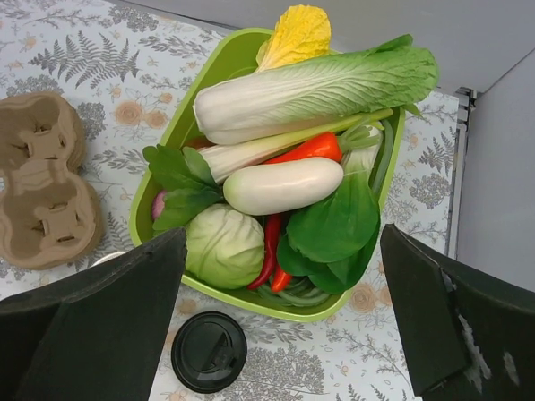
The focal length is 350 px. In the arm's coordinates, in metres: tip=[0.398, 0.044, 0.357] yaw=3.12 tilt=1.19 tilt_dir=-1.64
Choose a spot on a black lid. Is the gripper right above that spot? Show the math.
Black lid: pixel (210, 343)
Spot straight below the gripper: (259, 280)
Offset right in the picture: about -0.057 m
Offset up in the picture: about -0.074 m
Picture right, in the arm's axes = (cos(yaw), sin(yaw)) = (cos(3.12), sin(3.12)) = (-1.000, 0.022)
Picture up, in the arm's axes = (-sin(yaw), cos(yaw)) = (-0.022, -1.000)
Move = offset right * picture right + offset up * picture up = -0.057 * (-1.000, 0.022) + (-0.074) * (-0.022, -1.000) = (0.059, 0.073) m
Goal = tip + move = (0.398, 0.044) + (0.059, 0.073) = (0.457, 0.117) m
Length of the move = sqrt(0.059^2 + 0.073^2) = 0.094 m
Lined up (within 0.02 m)? 0.094 >= 0.02, so no
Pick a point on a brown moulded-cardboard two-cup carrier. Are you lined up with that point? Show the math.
Brown moulded-cardboard two-cup carrier: pixel (50, 212)
Spot straight below the gripper: (259, 280)
Offset right in the picture: about -0.265 m
Offset up in the picture: about 0.081 m
Picture right, in the arm's axes = (cos(yaw), sin(yaw)) = (cos(3.12), sin(3.12)) = (-1.000, 0.022)
Picture up, in the arm's axes = (-sin(yaw), cos(yaw)) = (-0.022, -1.000)
Move = offset right * picture right + offset up * picture up = -0.265 * (-1.000, 0.022) + 0.081 * (-0.022, -1.000) = (0.263, -0.087) m
Goal = tip + move = (0.398, 0.044) + (0.263, -0.087) = (0.661, -0.043) m
Length of the move = sqrt(0.263^2 + (-0.087)^2) = 0.277 m
Lined up (within 0.02 m)? 0.277 >= 0.02, so no
